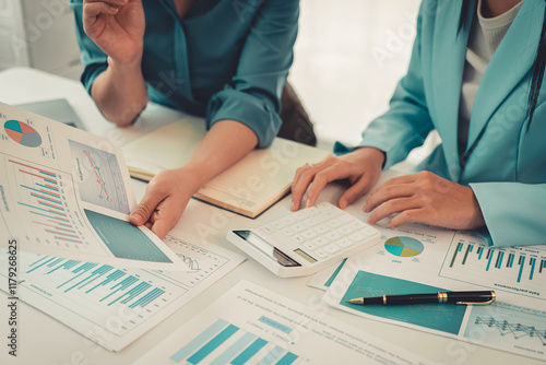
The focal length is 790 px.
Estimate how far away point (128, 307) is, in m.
0.749
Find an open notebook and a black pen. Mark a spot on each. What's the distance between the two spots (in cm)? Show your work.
Open notebook: pixel (235, 180), depth ≈ 97.9 cm
Black pen: pixel (431, 298), depth ≈ 76.1 cm
Gap in the image plane ≈ 23.0 cm
Depth gap = 97.9 - 76.1 = 21.8 cm
Straight-line distance = √(gap in the image plane² + depth gap²) = √(23.0² + 21.8²) = 31.7 cm
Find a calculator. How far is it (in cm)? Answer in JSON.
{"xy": [306, 240], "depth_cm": 83.8}
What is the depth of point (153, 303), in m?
0.757
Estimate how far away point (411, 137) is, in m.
1.068
